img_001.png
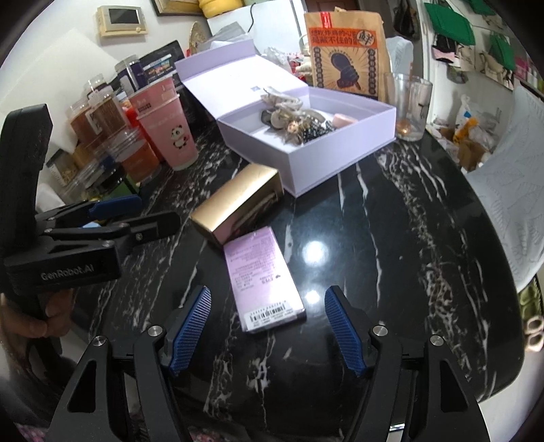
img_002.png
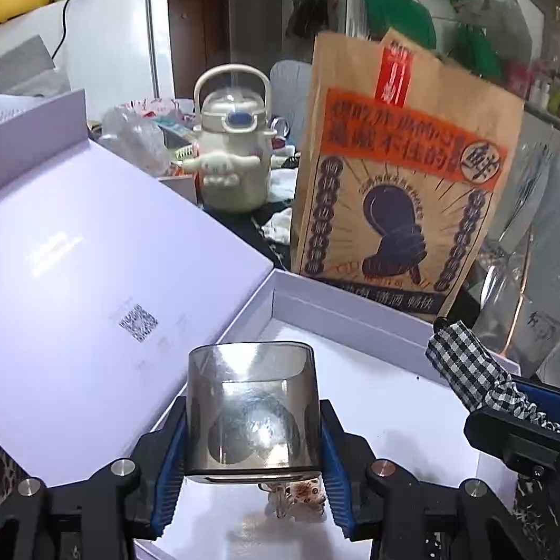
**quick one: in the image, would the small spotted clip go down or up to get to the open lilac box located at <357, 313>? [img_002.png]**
up

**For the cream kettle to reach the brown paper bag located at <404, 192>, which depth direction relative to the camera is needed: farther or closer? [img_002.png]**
closer

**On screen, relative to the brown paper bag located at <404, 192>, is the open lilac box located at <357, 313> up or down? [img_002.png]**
down

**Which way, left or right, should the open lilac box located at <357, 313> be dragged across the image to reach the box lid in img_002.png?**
left

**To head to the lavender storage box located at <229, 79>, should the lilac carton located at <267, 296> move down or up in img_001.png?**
up

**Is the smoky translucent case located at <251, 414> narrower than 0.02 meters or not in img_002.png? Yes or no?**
no

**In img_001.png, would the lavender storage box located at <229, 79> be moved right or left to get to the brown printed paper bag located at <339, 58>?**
right

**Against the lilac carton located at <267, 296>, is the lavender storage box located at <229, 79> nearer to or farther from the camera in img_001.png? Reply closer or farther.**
farther

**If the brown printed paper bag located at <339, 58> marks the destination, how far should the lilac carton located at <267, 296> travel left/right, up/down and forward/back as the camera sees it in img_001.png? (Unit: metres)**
0.140 meters to the right, 0.391 meters up, 0.131 meters forward

